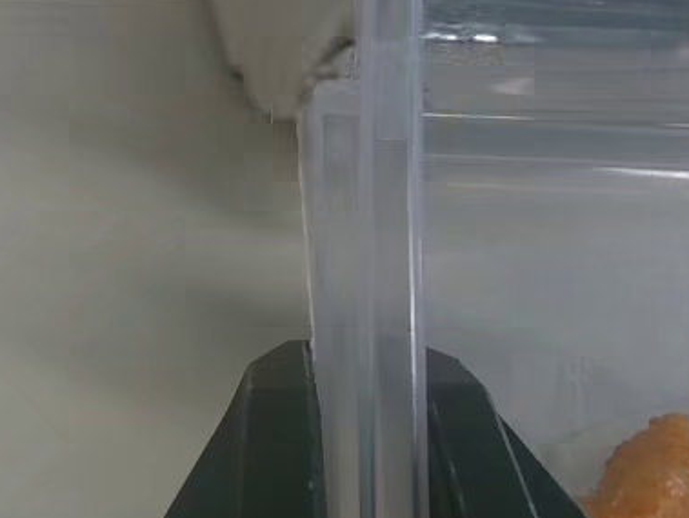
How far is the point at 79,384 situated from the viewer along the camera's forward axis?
16.1 centimetres

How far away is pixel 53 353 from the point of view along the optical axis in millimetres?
161

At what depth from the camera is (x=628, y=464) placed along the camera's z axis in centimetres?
11.4

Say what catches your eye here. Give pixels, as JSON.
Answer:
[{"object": "clear wall", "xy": [384, 228]}]

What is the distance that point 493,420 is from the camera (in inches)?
2.92

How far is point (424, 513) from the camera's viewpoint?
69 millimetres

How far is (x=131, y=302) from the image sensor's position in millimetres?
172

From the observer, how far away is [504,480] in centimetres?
6.7

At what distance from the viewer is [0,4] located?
19.2 centimetres
